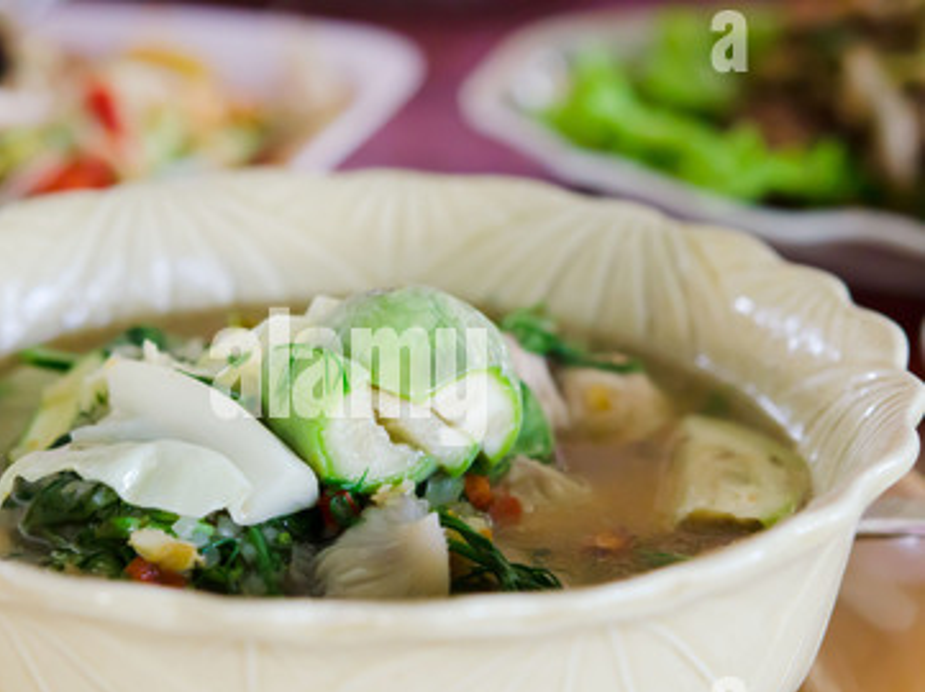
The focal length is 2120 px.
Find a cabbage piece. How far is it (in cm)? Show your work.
Position in the image: (139, 475)
Edge pixels: (8, 467), (252, 485)
Size in the image = √((252 − 8)² + (485 − 467)²) = 245 px
Physical size ≈ 4.1 cm
Distance from the camera = focal length × physical size / size in the image = 2120 × 4.1 / 245 = 35.5 cm
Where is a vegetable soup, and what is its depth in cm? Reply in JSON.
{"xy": [344, 457], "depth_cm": 35.4}
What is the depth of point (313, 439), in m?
0.35
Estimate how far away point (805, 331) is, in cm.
41.5
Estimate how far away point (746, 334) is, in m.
0.44
